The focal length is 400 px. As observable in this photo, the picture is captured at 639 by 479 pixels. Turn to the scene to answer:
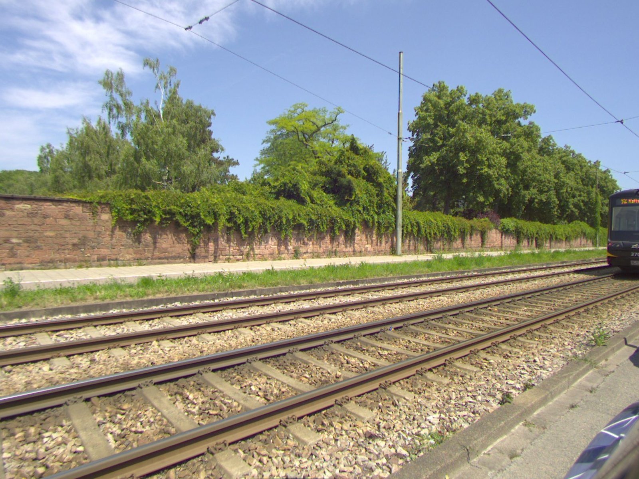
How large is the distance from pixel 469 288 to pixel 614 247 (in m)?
9.39

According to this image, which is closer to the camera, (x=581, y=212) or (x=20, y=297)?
(x=20, y=297)

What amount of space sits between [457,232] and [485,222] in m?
5.27

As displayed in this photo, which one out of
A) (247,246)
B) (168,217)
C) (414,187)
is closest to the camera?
(168,217)

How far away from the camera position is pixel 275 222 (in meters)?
17.2

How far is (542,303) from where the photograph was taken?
9.71 metres

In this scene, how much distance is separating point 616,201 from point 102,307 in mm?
19486

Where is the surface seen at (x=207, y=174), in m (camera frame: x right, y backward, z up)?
(-10.13, -35.00, 5.65)

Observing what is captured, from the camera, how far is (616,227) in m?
17.7

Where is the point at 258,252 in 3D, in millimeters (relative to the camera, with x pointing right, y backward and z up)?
(-2609, -16784, -527)

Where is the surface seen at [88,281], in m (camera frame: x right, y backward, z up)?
(-5.68, -9.44, -1.00)

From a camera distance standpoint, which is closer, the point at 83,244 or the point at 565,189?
the point at 83,244

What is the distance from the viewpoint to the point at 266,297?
8709mm

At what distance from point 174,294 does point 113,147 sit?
112ft

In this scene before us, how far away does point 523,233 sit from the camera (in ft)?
129

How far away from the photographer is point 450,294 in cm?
1058

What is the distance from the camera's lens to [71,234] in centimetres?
1182

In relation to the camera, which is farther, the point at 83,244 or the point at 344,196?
the point at 344,196

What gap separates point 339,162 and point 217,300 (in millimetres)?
14389

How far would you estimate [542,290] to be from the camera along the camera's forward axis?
11.4m

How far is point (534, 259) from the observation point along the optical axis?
874 inches

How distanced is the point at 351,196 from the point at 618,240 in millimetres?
11409

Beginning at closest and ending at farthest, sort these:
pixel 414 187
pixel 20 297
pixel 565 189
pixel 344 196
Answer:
pixel 20 297
pixel 344 196
pixel 414 187
pixel 565 189
